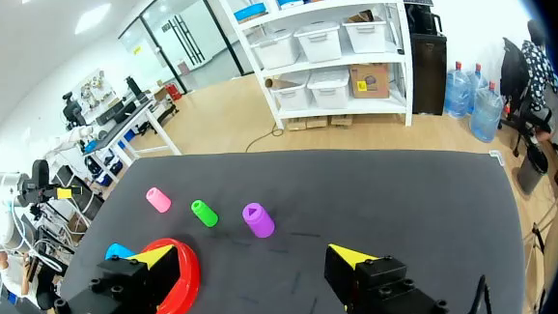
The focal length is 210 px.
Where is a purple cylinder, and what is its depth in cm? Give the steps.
Position in the image: (256, 216)
Edges: (249, 226), (268, 213)
Size in pixels = √((268 - 249)² + (226 - 213)²) = 23 px
Actual size ≈ 3.4 cm
Depth = focal length · actual size / size in pixels = 210 · 3.4 / 23 = 31.0 cm
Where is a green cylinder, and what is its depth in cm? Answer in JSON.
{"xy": [200, 208], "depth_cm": 34.5}
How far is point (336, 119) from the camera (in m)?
1.454
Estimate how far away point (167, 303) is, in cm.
26.3
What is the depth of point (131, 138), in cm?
374.5
